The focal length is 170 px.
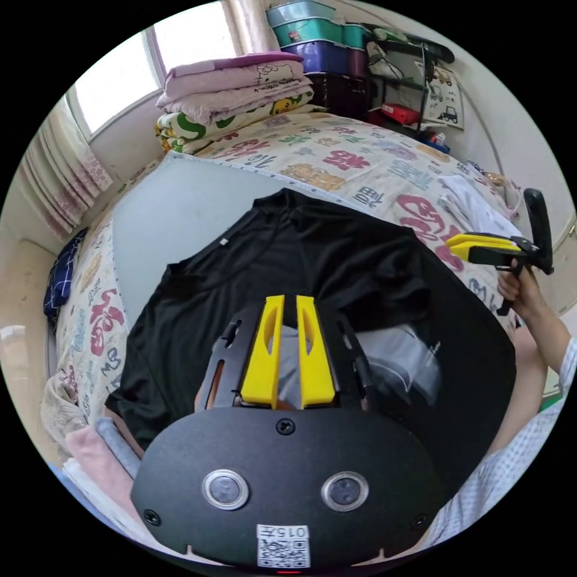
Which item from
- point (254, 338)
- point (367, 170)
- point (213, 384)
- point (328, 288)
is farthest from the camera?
point (367, 170)

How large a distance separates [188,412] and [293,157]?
0.651 metres

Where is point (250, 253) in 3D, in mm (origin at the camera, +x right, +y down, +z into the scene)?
(-63, -65, 264)

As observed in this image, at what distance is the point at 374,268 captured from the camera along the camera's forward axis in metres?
0.233

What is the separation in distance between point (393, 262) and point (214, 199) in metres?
0.410

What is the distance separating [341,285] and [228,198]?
32.8cm

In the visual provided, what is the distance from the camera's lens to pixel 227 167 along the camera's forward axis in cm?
42.2

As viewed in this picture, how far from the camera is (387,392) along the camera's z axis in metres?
0.168

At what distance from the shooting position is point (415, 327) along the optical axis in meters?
0.195

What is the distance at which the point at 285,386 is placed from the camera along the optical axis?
18.8 centimetres

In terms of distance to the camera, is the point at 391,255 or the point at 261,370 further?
the point at 391,255

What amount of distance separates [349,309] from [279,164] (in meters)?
0.452

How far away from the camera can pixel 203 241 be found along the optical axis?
0.296m

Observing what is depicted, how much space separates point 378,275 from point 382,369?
0.429ft

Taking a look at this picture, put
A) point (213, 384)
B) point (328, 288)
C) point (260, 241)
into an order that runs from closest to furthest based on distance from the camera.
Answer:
point (213, 384), point (328, 288), point (260, 241)

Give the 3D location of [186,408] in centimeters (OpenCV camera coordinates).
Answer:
(-14.6, 16.2, 17.9)

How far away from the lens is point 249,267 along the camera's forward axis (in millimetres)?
255

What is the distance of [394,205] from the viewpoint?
0.308m

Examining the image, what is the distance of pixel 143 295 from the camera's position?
0.265m

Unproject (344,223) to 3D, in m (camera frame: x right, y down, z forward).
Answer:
(0.091, -0.117, 0.257)

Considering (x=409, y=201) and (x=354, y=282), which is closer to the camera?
(x=354, y=282)

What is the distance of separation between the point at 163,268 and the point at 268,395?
349 mm

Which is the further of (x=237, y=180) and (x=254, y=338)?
(x=237, y=180)
